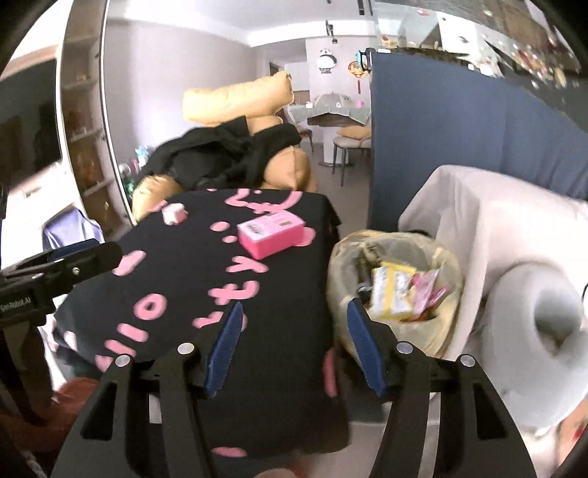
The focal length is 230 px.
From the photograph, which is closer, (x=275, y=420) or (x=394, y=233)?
(x=275, y=420)

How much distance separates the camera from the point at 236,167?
80.0cm

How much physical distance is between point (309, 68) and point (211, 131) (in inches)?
151.78

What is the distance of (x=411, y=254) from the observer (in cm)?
40.3

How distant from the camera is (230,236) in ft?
1.585

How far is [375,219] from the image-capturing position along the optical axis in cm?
59.0

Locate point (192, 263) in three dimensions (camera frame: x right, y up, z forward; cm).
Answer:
(-19.8, -3.1, 40.7)

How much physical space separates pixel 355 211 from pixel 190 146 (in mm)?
1410

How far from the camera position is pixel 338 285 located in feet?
1.120

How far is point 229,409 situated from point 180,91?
127.66 inches

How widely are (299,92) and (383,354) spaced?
226.19 inches

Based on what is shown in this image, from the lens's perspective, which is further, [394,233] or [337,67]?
[337,67]

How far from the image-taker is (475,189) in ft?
0.914

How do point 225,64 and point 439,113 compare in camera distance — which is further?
point 225,64

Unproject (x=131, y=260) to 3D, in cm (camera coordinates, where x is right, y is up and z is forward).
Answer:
(-36.4, -2.8, 41.2)

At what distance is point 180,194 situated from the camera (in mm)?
712

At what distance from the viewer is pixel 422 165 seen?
1.531 feet

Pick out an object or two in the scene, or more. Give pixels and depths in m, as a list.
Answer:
- yellow wrapper (391,296): 0.326 m
- soft white cover (489,221): 0.240 m
- trash bin (447,265): 0.337 m
- pink wrapper (426,291): 0.320 m
